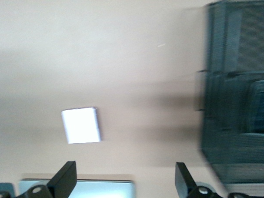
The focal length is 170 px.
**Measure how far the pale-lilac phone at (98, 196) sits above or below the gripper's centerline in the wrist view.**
Down 21.4 centimetres

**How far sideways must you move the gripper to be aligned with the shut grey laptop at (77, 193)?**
Left 15.1 centimetres

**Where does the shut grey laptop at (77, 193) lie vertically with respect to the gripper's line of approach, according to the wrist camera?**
Down 21.0 centimetres

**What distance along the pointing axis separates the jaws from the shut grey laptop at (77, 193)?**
26.3 centimetres

